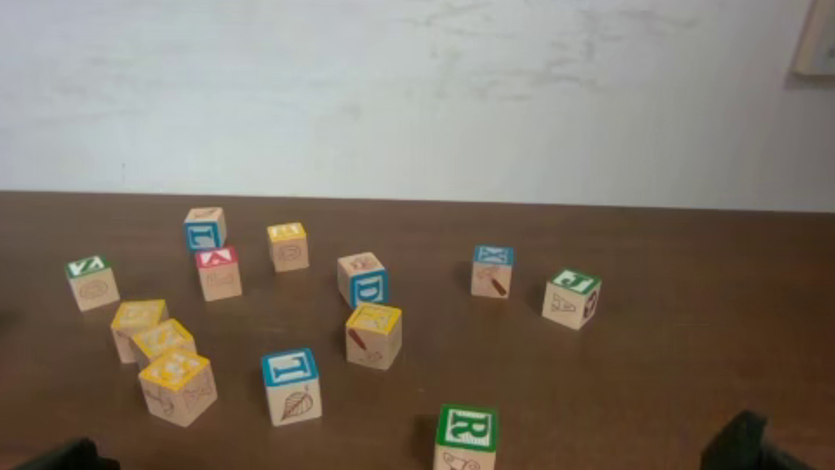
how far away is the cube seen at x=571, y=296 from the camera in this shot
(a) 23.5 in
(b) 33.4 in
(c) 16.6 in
c
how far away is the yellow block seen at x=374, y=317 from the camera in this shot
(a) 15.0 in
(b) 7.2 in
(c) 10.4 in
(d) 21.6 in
a
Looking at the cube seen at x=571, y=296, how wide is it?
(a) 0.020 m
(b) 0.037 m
b
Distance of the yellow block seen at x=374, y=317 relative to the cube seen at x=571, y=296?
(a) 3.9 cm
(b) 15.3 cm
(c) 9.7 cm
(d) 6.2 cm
b
